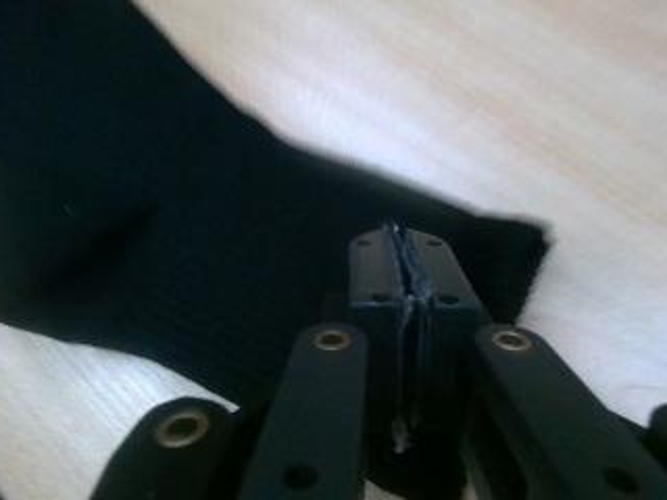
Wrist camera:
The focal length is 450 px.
Operator: At what distance from the camera does the sock at pixel (167, 232) appear in inches? A rough figure will do.
Robot: 5
Operator: Estimate the camera's range to pixel (397, 478). I need it in inches. A rough figure will do.
Robot: 4
Operator: Pixel (372, 221) is how far from the camera in inches? A rough figure will do.
Robot: 5
Operator: What is the distance between the camera and pixel (482, 67) in inches? A rough figure will do.
Robot: 6
Operator: What is the depth value of pixel (53, 307) in inches? A rough figure will do.
Robot: 5
Operator: Based on this photo, what's the distance between pixel (372, 221) and pixel (578, 123) in inches? A rough figure will do.
Robot: 3
